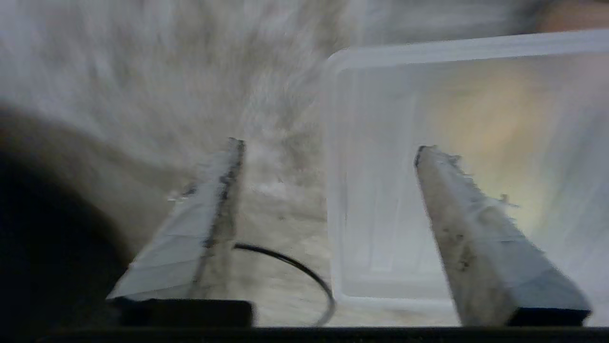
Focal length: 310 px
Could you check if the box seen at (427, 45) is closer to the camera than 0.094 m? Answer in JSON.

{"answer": false}

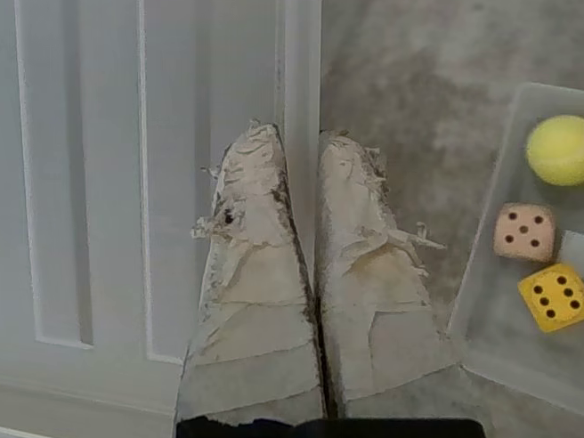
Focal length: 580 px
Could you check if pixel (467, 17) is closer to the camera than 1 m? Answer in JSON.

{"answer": true}

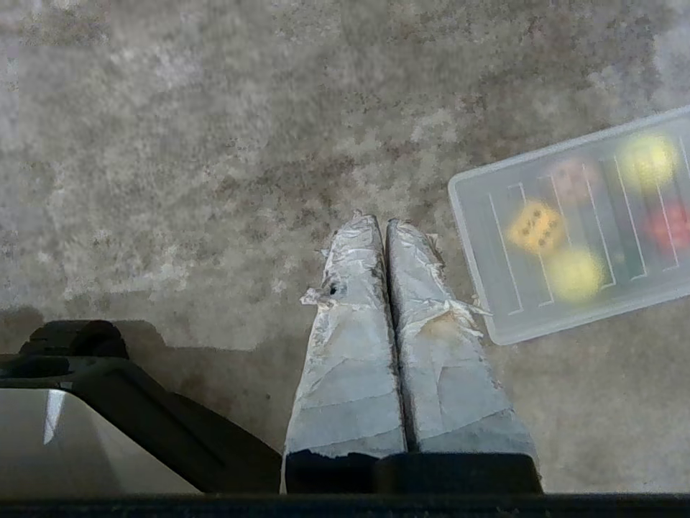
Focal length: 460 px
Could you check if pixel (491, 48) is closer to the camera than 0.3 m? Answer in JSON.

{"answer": false}

